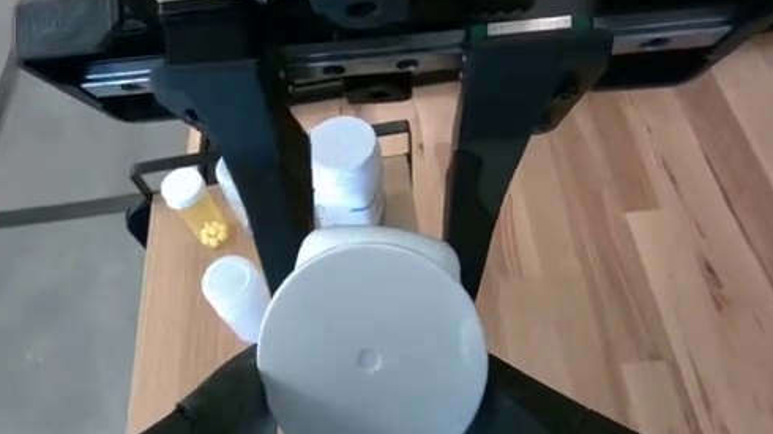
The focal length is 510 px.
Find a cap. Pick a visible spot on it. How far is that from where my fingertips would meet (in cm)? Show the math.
Where the fingertips would meet: at (374, 370), depth ≈ 11.0 cm
Cap: at (182, 190), depth ≈ 31.7 cm
Ahead = object depth - fingertip depth = 31.7 - 11.0 = 20.7 cm
Right of the fingertips ≈ -10.0 cm
Down from the fingertips ≈ -7.5 cm
Straight-line distance = √(ahead² + right² + down²) = √(20.7² + (-10.0)² + (-7.5)²) = 24.2 cm
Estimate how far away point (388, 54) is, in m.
0.147
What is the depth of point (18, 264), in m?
1.649
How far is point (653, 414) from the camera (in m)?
0.400
